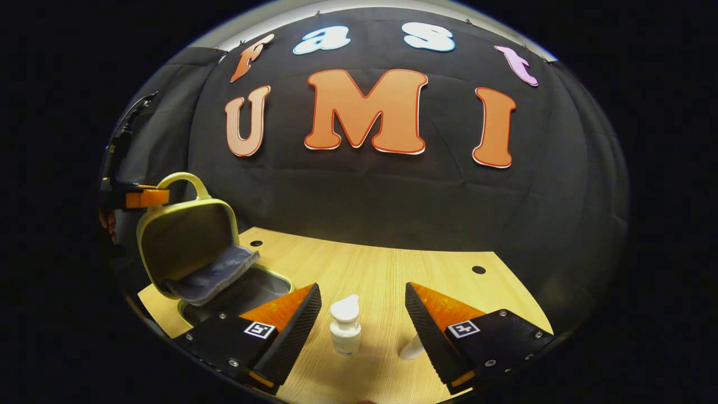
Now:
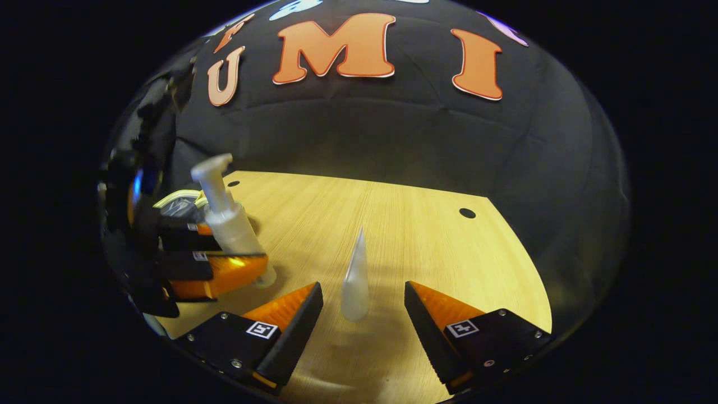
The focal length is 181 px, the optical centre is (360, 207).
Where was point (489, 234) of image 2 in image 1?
[498, 284]
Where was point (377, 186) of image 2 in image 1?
[400, 252]
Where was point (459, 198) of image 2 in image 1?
[471, 257]
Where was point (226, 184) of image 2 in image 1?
[247, 242]
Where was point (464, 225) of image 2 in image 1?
[476, 280]
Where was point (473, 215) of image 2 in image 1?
[484, 271]
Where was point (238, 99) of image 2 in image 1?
[263, 154]
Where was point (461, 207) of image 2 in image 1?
[473, 265]
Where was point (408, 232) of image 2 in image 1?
hidden
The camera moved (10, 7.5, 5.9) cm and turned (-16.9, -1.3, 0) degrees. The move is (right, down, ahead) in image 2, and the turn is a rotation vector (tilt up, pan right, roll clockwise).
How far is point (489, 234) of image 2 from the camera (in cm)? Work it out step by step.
Match in image 1: (498, 284)
Lens distortion: too large to triangulate
Estimated depth ≈ 38.3 cm
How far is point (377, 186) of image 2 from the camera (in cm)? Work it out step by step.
Match in image 1: (400, 252)
Lens distortion: too large to triangulate
Estimated depth ≈ 57.8 cm
